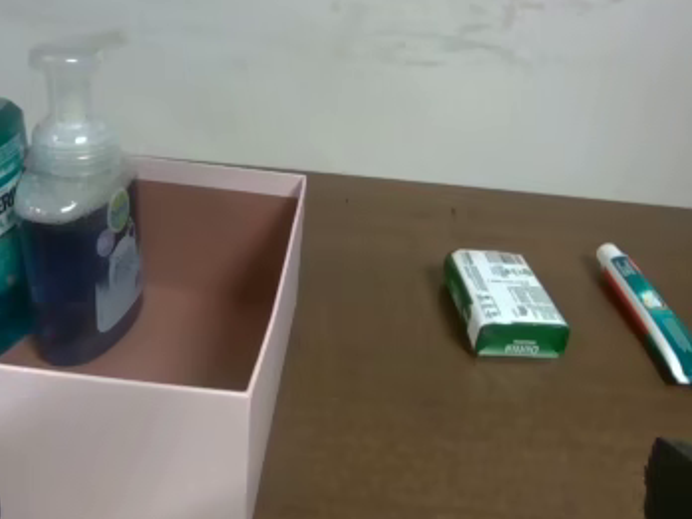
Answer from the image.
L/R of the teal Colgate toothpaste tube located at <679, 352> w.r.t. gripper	Right.
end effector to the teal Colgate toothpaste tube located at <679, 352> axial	26.2 cm.
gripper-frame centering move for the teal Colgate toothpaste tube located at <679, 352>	Right 22.9 cm, down 15.4 cm.
